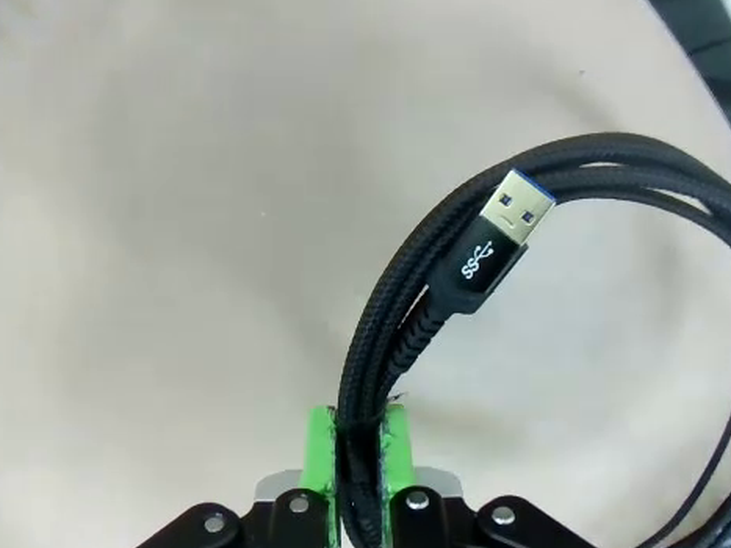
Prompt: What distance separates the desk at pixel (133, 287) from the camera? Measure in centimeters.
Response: 22.4

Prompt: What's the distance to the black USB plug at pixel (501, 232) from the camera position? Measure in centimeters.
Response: 11.3

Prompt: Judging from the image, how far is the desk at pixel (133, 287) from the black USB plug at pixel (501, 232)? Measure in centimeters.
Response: 16.7

